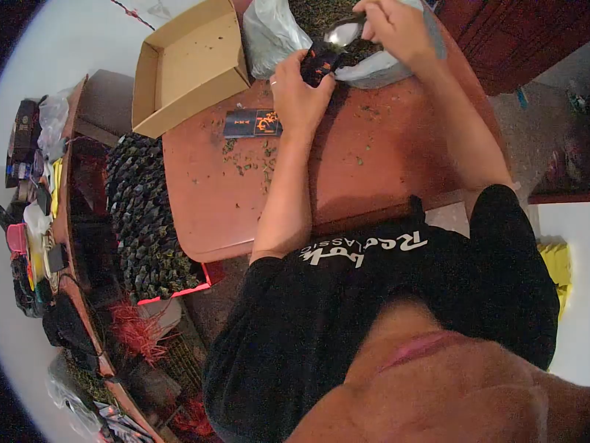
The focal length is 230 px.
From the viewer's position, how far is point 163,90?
0.442m

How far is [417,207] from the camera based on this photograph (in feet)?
1.184

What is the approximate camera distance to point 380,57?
0.297m

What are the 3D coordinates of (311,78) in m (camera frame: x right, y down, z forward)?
(0.022, -0.228, 0.309)

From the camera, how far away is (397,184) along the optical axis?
1.199 feet

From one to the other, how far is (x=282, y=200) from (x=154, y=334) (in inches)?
41.97

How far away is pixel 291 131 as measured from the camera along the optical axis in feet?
1.029

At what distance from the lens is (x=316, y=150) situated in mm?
391

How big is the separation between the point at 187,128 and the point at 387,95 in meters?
0.429

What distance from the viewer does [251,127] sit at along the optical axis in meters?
0.392

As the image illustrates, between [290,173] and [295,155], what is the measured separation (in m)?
0.028

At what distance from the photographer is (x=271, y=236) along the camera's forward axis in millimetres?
352

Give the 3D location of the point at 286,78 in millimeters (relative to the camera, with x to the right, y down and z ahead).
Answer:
(-17, -208, 283)

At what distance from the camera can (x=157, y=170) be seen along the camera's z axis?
0.534 metres

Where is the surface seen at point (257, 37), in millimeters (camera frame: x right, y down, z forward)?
(-82, -346, 323)

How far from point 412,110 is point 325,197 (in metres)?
0.241

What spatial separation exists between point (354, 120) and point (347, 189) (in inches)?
5.15
